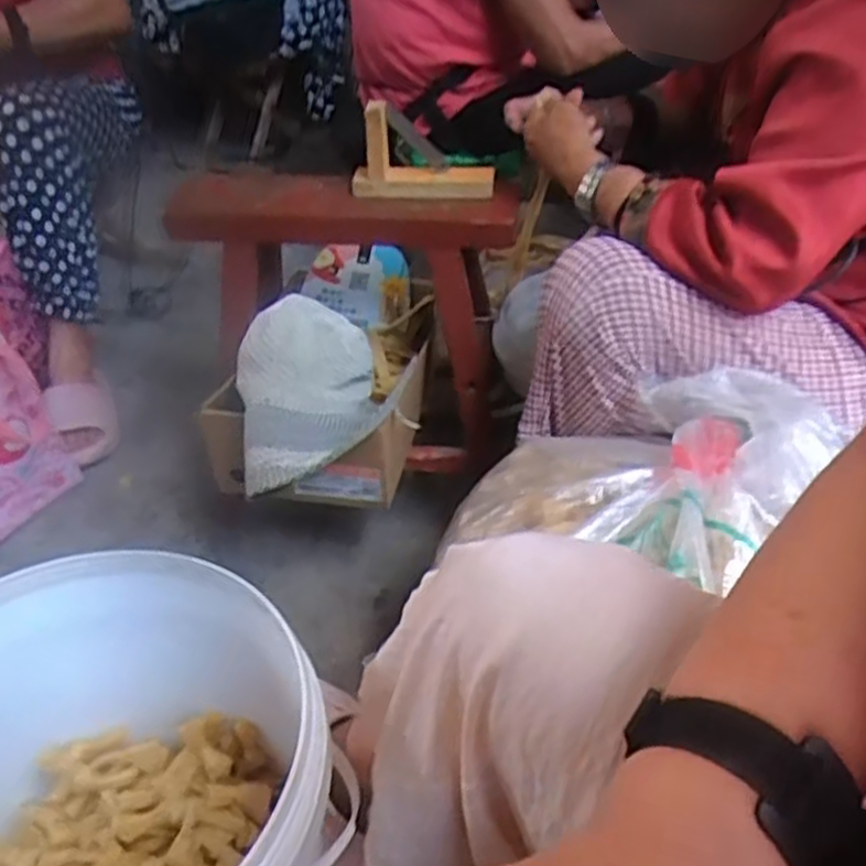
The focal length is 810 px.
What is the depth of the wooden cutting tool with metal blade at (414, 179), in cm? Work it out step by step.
Edges: (353, 174), (495, 174)
True span ≈ 15.3 cm
Span in pixels = 495 − 353 = 142 px
Depth = focal length × true span ÷ span in pixels = 810 × 15.3 ÷ 142 = 87.3 cm
